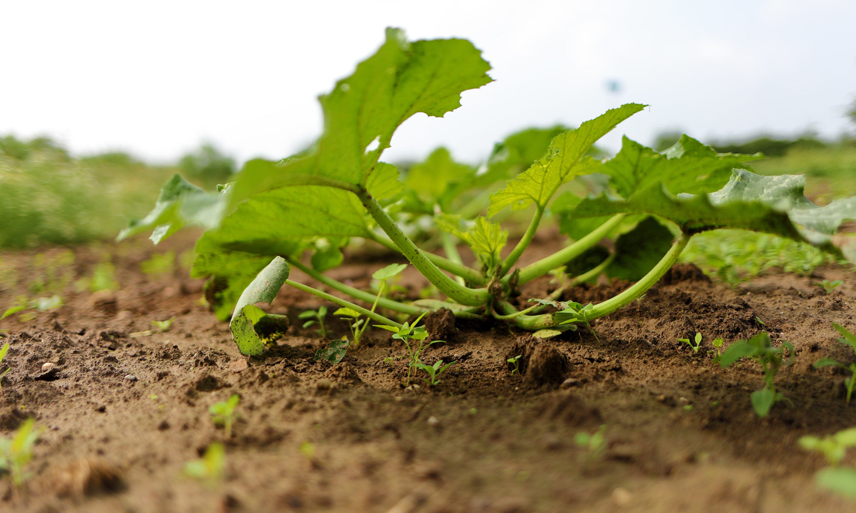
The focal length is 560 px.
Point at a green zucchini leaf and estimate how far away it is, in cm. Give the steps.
Location: (560, 161)
Opposite edges: (488, 214), (637, 103)
Span in the image = √((637 - 488)² + (214 - 103)²) = 186 px
Physical span ≈ 13.1 cm
Depth = focal length × physical span / span in the image = 560 × 13.1 / 186 = 39.4 cm
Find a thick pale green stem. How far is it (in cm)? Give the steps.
Location: (358, 292)
Opposite edges: (286, 260), (429, 309)
Span in the image = √((429 - 286)² + (309 - 260)²) = 151 px
Physical span ≈ 12.4 cm
Depth = focal length × physical span / span in the image = 560 × 12.4 / 151 = 46.0 cm
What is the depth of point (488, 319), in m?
0.443
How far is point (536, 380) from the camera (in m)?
0.327
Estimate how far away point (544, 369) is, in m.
0.326
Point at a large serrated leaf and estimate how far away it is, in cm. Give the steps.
Location: (378, 107)
Opposite edges: (232, 202), (471, 43)
Span in the image = √((471 - 232)² + (202 - 43)²) = 287 px
Physical span ≈ 16.8 cm
Depth = focal length × physical span / span in the image = 560 × 16.8 / 287 = 32.8 cm
